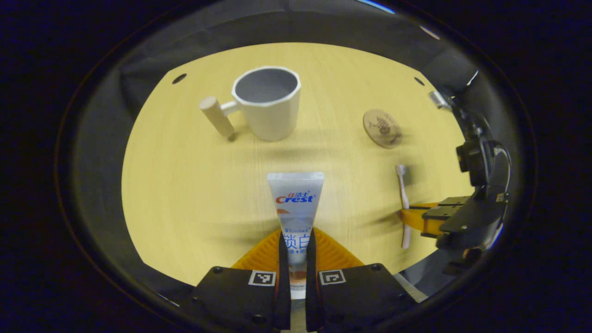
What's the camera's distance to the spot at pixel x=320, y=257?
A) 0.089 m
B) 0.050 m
A
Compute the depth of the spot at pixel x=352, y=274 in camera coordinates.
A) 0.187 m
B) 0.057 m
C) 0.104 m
B
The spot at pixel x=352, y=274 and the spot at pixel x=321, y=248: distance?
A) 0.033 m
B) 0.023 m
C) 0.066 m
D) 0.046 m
D
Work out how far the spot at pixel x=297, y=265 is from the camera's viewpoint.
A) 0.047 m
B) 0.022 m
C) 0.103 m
C
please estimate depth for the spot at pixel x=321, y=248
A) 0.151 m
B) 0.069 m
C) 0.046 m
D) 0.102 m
D
